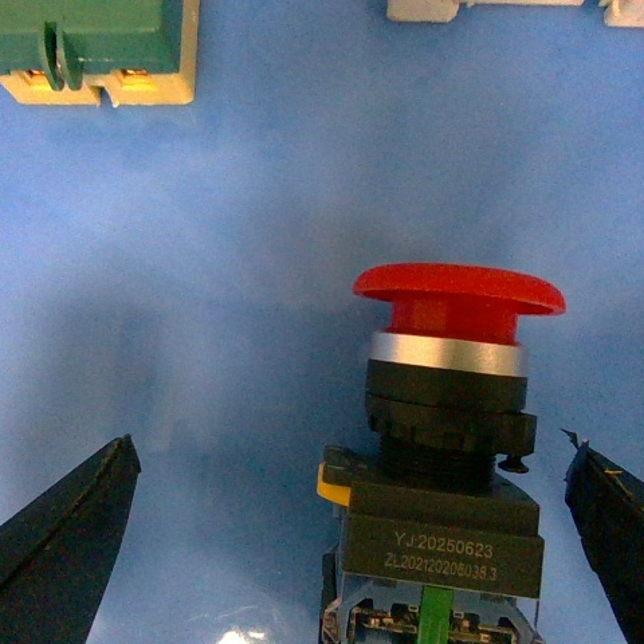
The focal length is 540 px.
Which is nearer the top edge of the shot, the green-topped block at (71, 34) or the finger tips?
The green-topped block at (71, 34) is nearer the top of the shot than the finger tips.

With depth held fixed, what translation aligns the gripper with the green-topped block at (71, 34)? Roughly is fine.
You'd go 5 centimetres left and 7 centimetres up.

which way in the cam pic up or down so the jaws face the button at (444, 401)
Up.

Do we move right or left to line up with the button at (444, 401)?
From what I can see, right.

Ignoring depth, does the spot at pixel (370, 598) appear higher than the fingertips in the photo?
No.

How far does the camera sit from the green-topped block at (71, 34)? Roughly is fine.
I'd say 10 centimetres.

